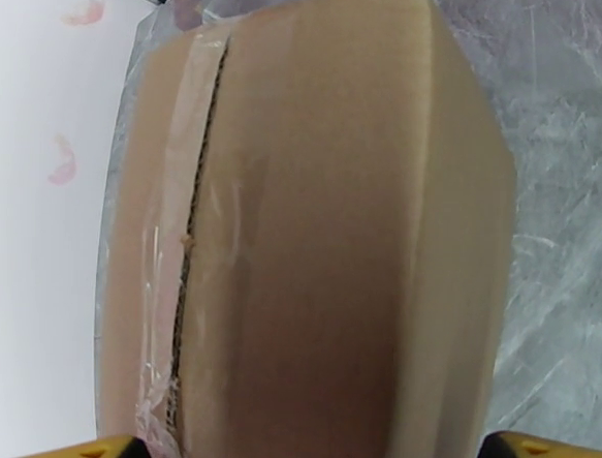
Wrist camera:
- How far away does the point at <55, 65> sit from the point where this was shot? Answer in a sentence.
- The point at <55, 65> has a depth from the camera of 49.3 centimeters.
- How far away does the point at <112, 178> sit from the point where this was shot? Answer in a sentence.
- The point at <112, 178> has a depth from the camera of 54.8 centimeters.
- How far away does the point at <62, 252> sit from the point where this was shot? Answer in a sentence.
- The point at <62, 252> has a depth from the camera of 50.5 centimeters.
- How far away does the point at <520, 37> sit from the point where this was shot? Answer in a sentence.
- The point at <520, 37> has a depth from the camera of 23.7 centimeters.
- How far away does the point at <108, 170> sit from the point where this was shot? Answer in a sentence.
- The point at <108, 170> has a depth from the camera of 55.7 centimeters.
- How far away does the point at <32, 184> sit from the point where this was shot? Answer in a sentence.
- The point at <32, 184> has a depth from the camera of 47.4 centimeters.
